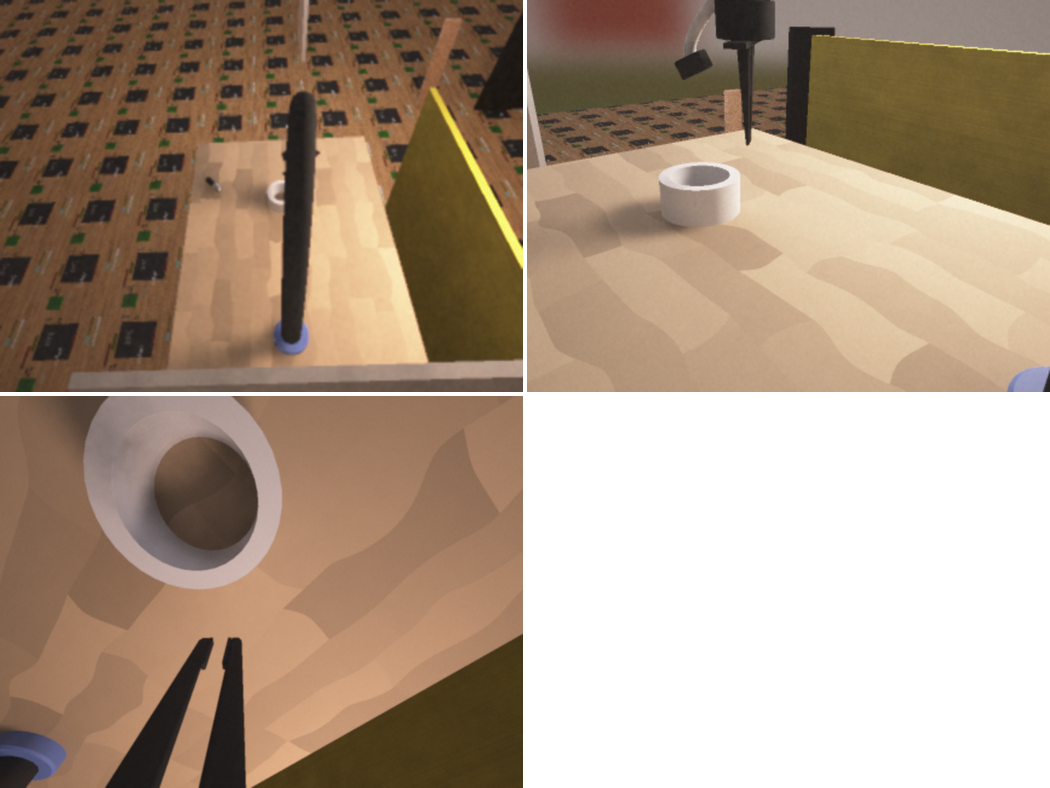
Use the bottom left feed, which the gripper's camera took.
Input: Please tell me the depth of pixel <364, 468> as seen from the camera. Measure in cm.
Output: approximately 14.3 cm
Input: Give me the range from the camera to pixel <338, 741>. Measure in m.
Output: approximately 0.476 m
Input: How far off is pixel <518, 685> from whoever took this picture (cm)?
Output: approximately 31.8 cm
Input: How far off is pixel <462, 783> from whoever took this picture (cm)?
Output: approximately 30.3 cm
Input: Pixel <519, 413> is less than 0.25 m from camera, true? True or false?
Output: true
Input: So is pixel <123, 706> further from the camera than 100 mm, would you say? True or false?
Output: true
